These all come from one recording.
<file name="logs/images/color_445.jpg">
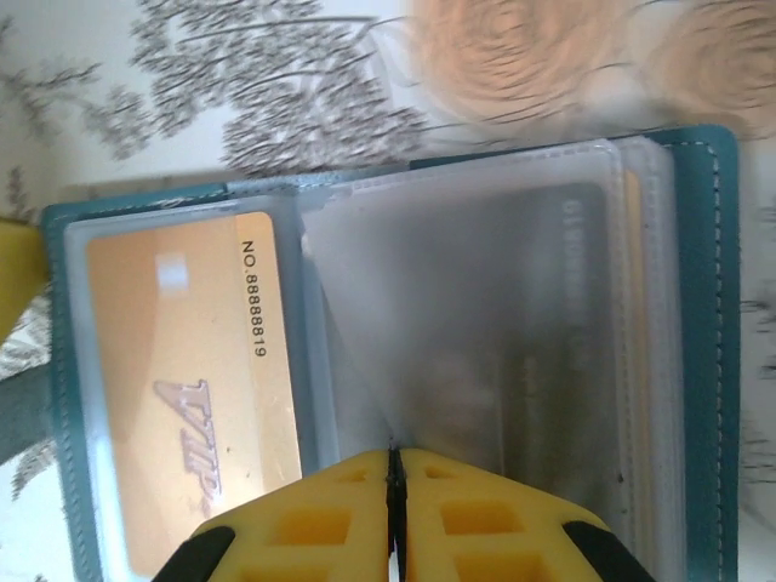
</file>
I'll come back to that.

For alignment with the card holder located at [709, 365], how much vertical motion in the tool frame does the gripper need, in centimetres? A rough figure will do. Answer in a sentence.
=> Looking through the wrist camera, the vertical separation between the gripper's forward line and the card holder located at [709, 365] is 2 centimetres up.
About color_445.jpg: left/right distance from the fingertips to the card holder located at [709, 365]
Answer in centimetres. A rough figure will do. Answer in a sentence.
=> With respect to the gripper tips, the lateral displacement of the card holder located at [709, 365] is 6 centimetres to the right.
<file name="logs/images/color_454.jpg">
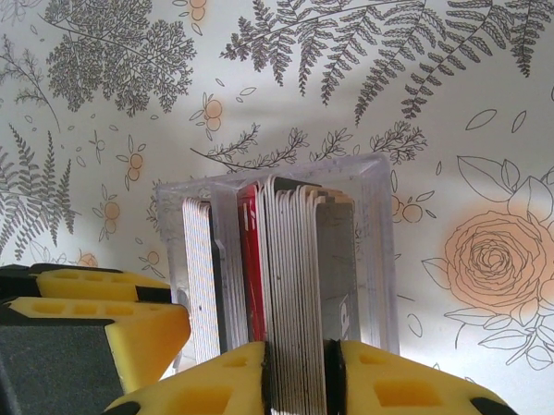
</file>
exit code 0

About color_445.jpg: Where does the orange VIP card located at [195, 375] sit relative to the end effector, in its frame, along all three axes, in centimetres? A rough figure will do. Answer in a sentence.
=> The displacement from the fingertips to the orange VIP card located at [195, 375] in the end-effector frame is 5 centimetres to the left, 1 centimetre up and 2 centimetres forward.
